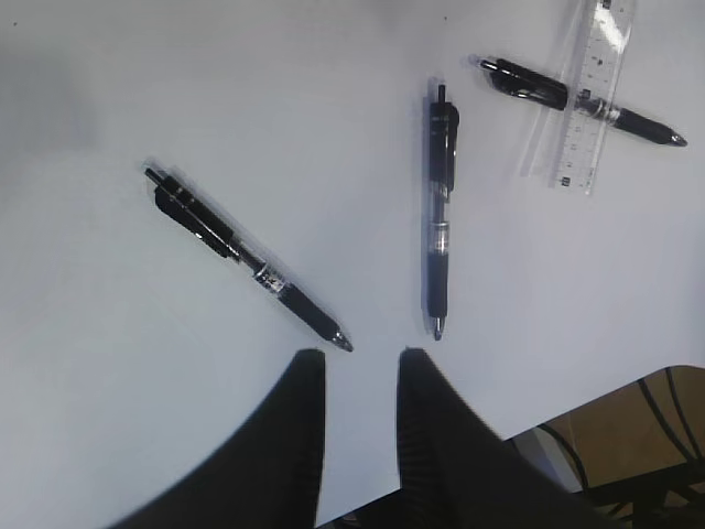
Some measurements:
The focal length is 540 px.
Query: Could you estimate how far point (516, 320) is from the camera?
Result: 34.3 centimeters
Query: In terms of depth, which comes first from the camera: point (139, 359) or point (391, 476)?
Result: point (139, 359)
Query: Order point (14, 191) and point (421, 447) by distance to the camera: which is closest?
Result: point (421, 447)
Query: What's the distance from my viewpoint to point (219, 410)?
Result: 30.8 centimeters
